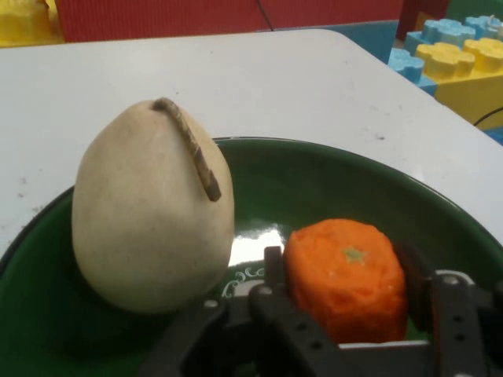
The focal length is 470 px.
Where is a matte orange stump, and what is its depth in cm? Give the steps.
Position in the image: (346, 275)
Edge pixels: (290, 284), (404, 277)
Span in pixels = √((404 - 290)² + (284 - 277)²) = 114 px
Actual span ≈ 4.1 cm
Distance = focal length × actual span / span in pixels = 470 × 4.1 / 114 = 16.9 cm
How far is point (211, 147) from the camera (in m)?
0.194
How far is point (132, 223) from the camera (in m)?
0.170
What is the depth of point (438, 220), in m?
0.243
